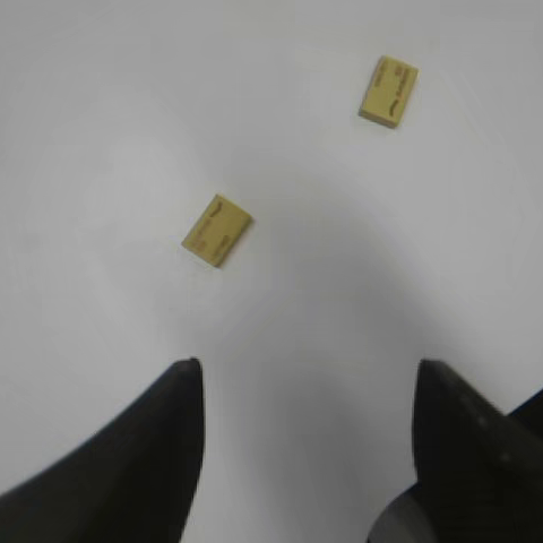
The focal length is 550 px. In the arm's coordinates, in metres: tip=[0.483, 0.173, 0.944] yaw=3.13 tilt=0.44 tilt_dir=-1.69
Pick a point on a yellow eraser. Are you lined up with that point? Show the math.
Yellow eraser: at (394, 78)
Where the gripper would land: (283, 330)
Error right in the picture ≈ 0.058 m
Error up in the picture ≈ 0.138 m
Picture right, in the arm's axes = (cos(yaw), sin(yaw)) = (cos(3.13), sin(3.13)) = (-1.000, 0.012)
Picture up, in the arm's axes = (-sin(yaw), cos(yaw)) = (-0.012, -1.000)
Move = error right × picture right + error up × picture up = 0.058 × (-1.000, 0.012) + 0.138 × (-0.012, -1.000) = (-0.060, -0.137) m
Target = tip + move = (0.483, 0.173) + (-0.060, -0.137) = (0.423, 0.036) m
Distance to move = √((-0.060)² + (-0.137)²) = 0.150 m
Lined up (within 0.02 m)? 0.150 ≥ 0.02, so no
